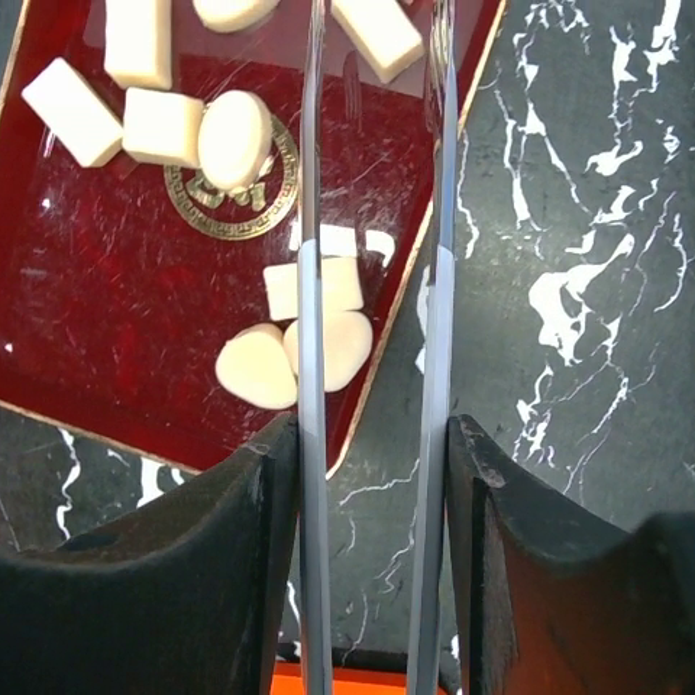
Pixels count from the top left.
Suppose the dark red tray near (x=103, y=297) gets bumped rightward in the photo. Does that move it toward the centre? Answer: yes
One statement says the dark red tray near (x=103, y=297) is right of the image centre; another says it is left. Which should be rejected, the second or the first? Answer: the first
